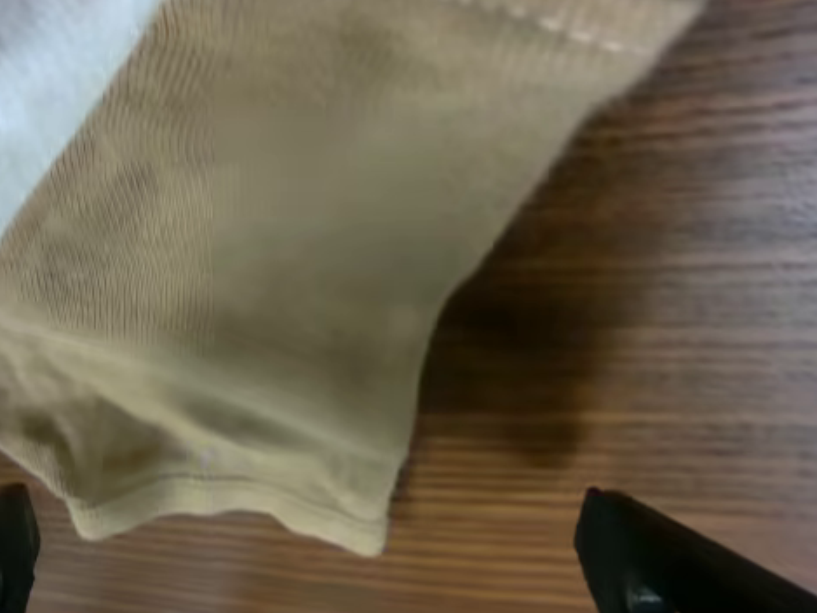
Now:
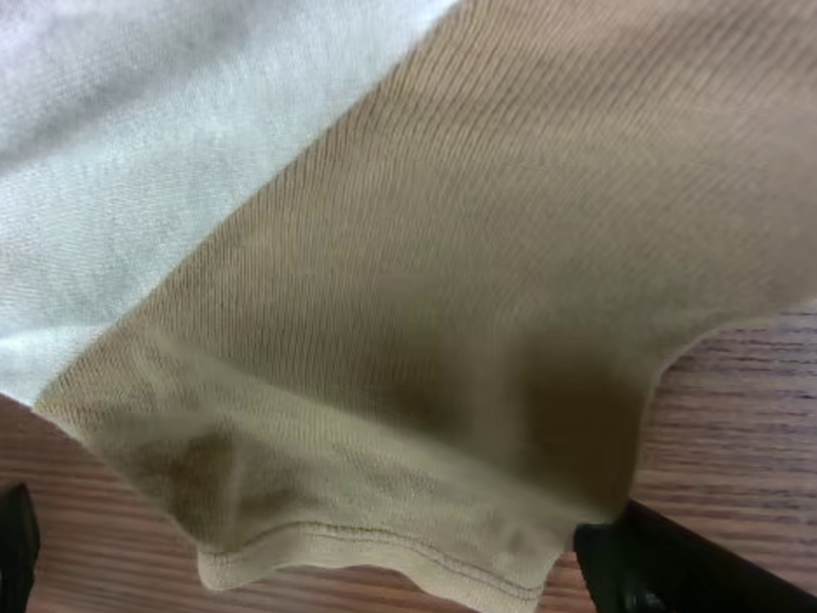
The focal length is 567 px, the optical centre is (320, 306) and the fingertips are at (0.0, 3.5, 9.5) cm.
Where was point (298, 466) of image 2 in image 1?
[157, 425]
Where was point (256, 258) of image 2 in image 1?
[57, 238]
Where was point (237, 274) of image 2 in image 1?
[45, 253]
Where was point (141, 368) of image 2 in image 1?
out of view
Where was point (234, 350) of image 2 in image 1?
[60, 322]
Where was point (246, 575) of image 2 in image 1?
[122, 523]
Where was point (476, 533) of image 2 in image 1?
[322, 477]
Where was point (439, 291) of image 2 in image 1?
[221, 263]
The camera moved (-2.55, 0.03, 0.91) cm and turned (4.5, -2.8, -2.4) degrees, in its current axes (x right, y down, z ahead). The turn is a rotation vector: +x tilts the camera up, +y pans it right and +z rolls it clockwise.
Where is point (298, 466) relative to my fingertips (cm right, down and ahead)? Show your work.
Match in image 1: (157, 425)
Lens distortion: small
Corrected for the turn = (157, 425) rotated by (-4.5, 2.8, 2.4) degrees = (178, 464)
Disparity in x = 178 - 298 = -120 px
Pixels from centre = 178 - 320 = -142 px
Depth = (focal length · move right - pixels from centre · move ahead) / disparity = (567 · (-2.55) - (-142) · 0.91) / (-120) = (-1445.85 - (-129.22)) / (-120) = -1316.63 / (-120) = 11.0 cm
Right of the camera = (x - centre x) · depth / focal length = (298 - 320) · 11.0 / 567 = -0.4 cm
Down from the camera = (y - centre y) · depth / focal length = (466 - 306) · 11.0 / 567 = 3.1 cm
Offset = (right, down, depth) - fingertips = (-0.4, 3.1, 11.0) - (0.0, 3.5, 9.5) = (-0.4, -0.4, 1.5) cm
Would closing now pinch that exact spot? no
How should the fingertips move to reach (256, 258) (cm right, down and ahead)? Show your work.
Match in image 1: (57, 238)
Lens distortion: small
Corrected for the turn = (57, 238) rotated by (-4.5, 2.8, 2.4) degrees = (94, 274)
Disparity in x = 94 - 256 = -162 px
Pixels from centre = 94 - 320 = -226 px
Depth = (focal length · move right - pixels from centre · move ahead) / disparity = (567 · (-2.55) - (-226) · 0.91) / (-162) = (-1445.85 - (-205.66)) / (-162) = -1240.19 / (-162) = 7.7 cm
Right of the camera = (x - centre x) · depth / focal length = (256 - 320) · 7.7 / 567 = -0.9 cm
Down from the camera = (y - centre y) · depth / focal length = (258 - 306) · 7.7 / 567 = -0.7 cm
Offset = (right, down, depth) - fingertips = (-0.9, -0.7, 7.7) - (0.0, 3.5, 9.5) = (-0.9, -4.2, -1.8) cm
Would closing now pinch that exact spot? no
